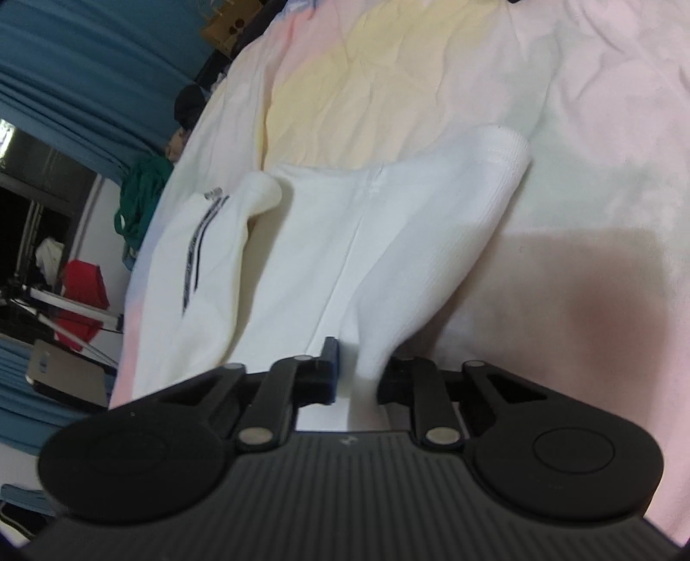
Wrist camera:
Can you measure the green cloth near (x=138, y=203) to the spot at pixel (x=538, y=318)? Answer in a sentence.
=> My estimate is 1.399 metres.
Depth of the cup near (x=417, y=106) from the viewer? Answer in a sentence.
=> This photo doesn't show any cup.
